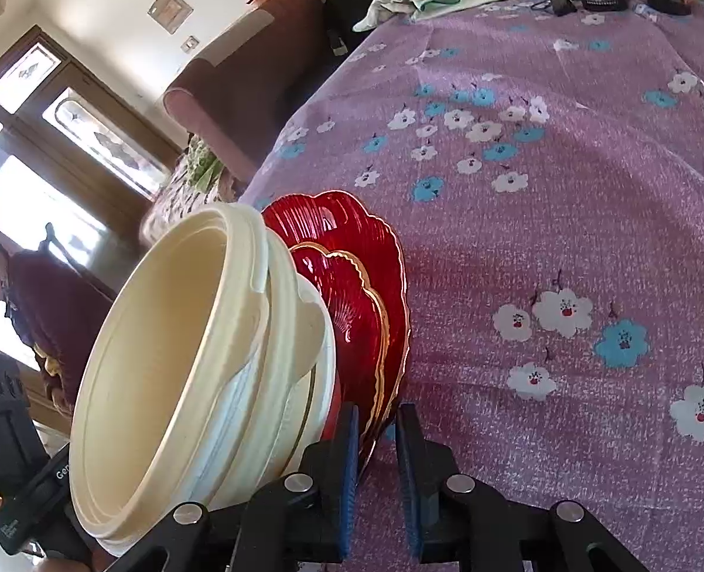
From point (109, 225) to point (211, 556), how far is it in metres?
3.26

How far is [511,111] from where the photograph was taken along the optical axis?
8.67 inches

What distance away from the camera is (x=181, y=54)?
2018 millimetres

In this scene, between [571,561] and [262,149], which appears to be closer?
[571,561]

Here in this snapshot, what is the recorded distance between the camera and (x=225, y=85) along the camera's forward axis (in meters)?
1.15

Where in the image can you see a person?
[26, 301]

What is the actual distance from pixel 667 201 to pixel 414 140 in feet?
0.61

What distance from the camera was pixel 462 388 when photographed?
14.1 cm

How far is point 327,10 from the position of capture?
134.5cm

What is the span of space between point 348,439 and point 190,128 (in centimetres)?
144.8

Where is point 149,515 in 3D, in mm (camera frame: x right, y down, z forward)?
(-57, 60, 71)

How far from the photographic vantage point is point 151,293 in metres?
0.17

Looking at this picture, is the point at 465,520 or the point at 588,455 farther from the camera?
the point at 588,455

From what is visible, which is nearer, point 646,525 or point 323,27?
point 646,525

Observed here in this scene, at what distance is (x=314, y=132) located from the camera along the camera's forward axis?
1.168ft

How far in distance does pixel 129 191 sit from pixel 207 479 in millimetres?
3317

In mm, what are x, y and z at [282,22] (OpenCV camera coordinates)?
(-326, -1185, 1273)

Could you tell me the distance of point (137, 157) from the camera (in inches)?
105.74
